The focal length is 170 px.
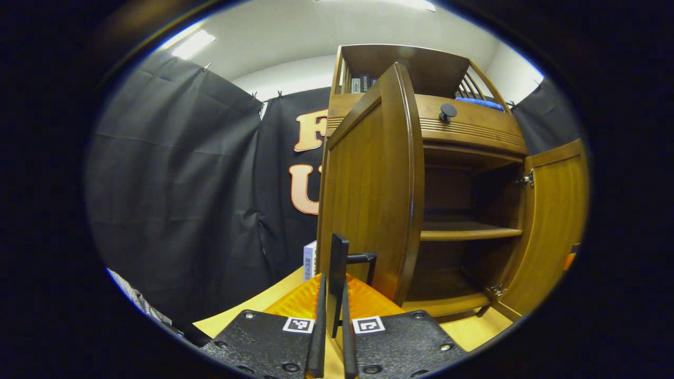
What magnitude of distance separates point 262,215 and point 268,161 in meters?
0.365

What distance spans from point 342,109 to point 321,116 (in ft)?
1.946

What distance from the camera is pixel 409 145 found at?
11.2 centimetres

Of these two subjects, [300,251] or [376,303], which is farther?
[300,251]

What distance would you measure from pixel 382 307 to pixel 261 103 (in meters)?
1.452

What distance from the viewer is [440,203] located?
562 mm

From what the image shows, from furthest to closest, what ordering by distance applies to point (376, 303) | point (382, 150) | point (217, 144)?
1. point (217, 144)
2. point (382, 150)
3. point (376, 303)

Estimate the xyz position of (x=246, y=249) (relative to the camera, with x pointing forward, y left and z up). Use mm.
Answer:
(790, 497, -357)

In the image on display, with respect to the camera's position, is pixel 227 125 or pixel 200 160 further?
pixel 227 125

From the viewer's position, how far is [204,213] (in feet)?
1.968

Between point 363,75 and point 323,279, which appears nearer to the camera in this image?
point 323,279

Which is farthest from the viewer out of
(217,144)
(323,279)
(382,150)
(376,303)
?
(217,144)

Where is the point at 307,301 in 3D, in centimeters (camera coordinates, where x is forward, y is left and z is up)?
(8.1, 1.7, -7.5)

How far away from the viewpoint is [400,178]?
12.0 centimetres

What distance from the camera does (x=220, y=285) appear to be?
57.1cm

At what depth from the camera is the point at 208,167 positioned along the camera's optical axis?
0.646 metres

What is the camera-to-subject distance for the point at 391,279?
0.108 metres

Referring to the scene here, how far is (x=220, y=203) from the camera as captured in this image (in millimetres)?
709

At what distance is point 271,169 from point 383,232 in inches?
36.65

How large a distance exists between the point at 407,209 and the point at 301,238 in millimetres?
833

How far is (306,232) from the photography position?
854mm

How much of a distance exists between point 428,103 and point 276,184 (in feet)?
2.864

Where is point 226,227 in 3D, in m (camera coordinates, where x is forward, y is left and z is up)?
(0.721, 0.567, -0.200)
